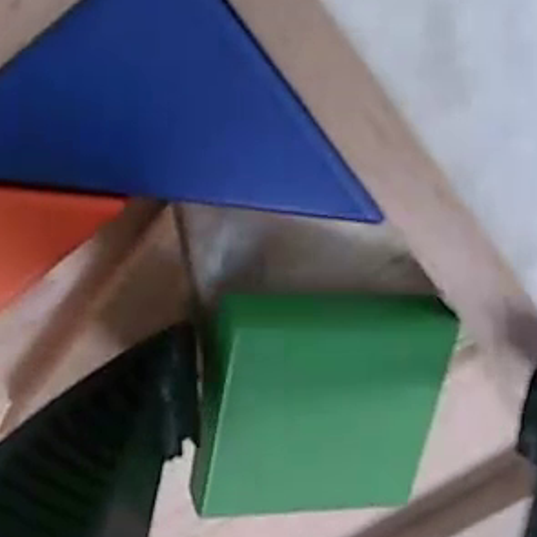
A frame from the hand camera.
Locate the green square in 3D relative to the camera. Output x, y, z in centimetres, where the axes are x right, y down, z forward. 1.1, 2.5, 12.4
What is the 3D position of the wood-coloured triangle relative to the camera, given as x, y, z in centimetres with axes x right, y down, z forward? -2.0, 1.0, 12.8
